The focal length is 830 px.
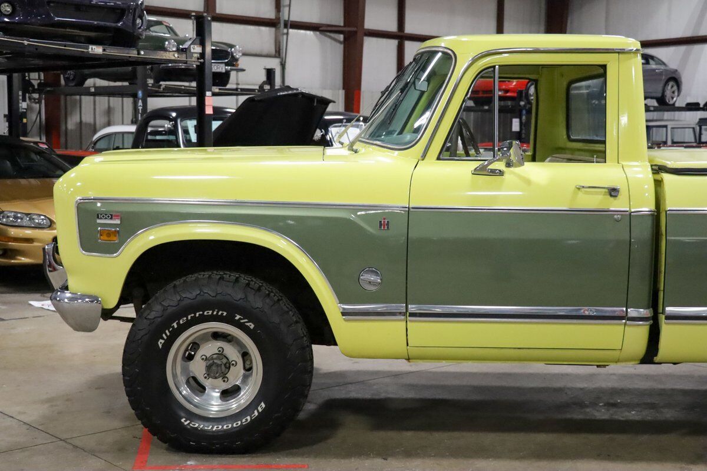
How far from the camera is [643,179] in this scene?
382cm

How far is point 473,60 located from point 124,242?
185 cm

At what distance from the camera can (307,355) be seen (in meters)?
3.90

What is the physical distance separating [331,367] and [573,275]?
2.26 metres

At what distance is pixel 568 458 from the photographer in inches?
158

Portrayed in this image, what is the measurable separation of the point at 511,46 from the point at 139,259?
208cm

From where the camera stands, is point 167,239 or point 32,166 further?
point 32,166

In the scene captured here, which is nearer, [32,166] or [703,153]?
[703,153]

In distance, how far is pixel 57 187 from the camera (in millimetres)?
3959

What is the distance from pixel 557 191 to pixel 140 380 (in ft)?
6.98

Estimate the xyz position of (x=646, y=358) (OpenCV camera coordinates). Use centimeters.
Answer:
(140, 59, 397)

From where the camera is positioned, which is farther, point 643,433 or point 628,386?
point 628,386

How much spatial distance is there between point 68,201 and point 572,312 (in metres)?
2.42

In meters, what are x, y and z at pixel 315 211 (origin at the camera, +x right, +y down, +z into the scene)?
(-0.18, -0.11, 3.84)

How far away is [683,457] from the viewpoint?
4.05m

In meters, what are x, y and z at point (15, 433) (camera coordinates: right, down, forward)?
(-1.75, 1.03, 4.31)

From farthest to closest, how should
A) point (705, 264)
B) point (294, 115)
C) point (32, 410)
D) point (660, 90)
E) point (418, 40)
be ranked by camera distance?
point (418, 40)
point (660, 90)
point (294, 115)
point (32, 410)
point (705, 264)

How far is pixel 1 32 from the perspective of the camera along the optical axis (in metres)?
7.95

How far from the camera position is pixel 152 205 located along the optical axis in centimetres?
388

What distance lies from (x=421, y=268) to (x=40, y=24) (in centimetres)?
537

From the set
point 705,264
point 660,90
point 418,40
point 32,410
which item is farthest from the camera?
point 418,40

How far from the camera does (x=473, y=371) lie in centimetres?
559

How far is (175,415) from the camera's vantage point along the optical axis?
392 cm
